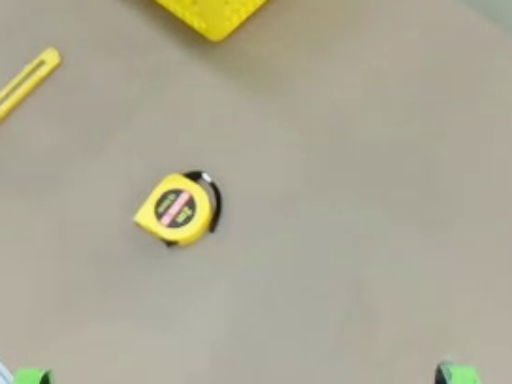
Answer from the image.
1. Suppose the camera sits at the origin with axes x right, y down, z forward. Where, in centimetres, is the tape measure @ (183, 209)?
(-5.0, 3.0, 61.1)
